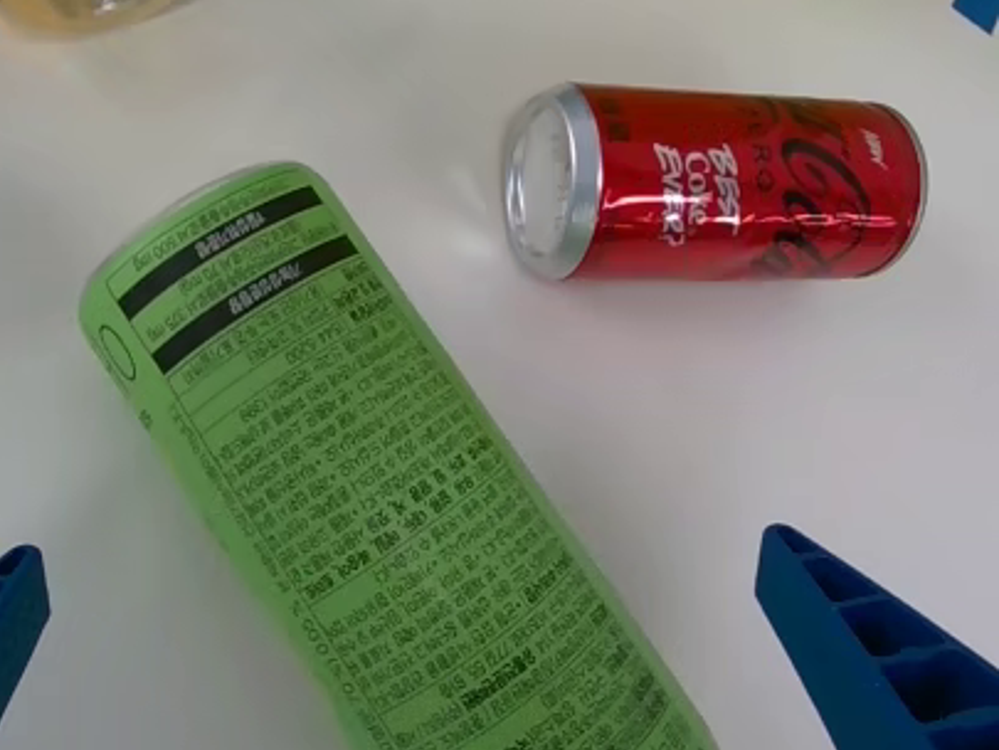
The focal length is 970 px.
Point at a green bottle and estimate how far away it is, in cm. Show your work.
Pixel: (393, 578)
Opposite edges: (345, 731), (594, 567)
Apparent size = √((594 − 345)² + (731 − 567)²) = 298 px
Physical size ≈ 5.9 cm
Depth = focal length × physical size / apparent size = 970 × 5.9 / 298 = 19.2 cm
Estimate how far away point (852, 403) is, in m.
0.291
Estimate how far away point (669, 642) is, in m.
0.251
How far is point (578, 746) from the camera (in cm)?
17.4
